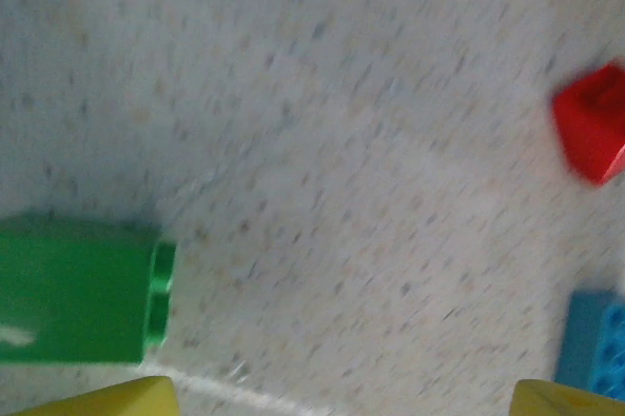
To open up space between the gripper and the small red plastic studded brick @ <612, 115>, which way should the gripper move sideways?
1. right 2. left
2
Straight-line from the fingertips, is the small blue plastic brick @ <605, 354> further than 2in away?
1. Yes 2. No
1
